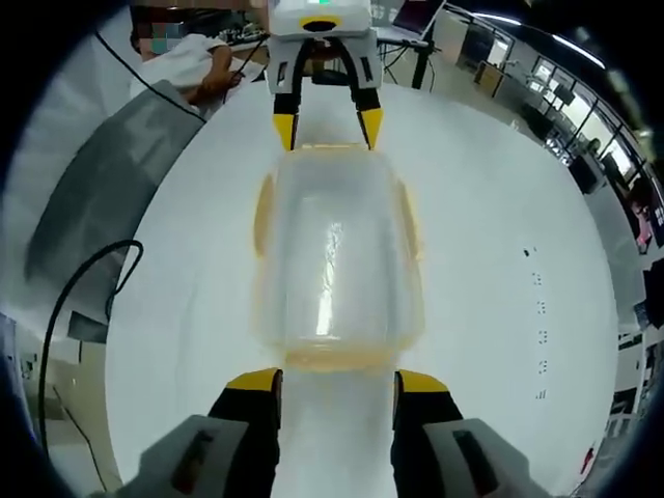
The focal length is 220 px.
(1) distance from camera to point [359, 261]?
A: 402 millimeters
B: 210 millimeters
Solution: B
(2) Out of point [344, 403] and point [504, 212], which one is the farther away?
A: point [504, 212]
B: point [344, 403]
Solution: A
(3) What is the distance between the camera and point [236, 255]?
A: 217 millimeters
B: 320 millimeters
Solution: A
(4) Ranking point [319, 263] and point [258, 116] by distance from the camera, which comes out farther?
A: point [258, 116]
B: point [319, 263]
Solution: A
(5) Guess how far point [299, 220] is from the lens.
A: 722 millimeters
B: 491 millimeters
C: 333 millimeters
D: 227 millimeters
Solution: D
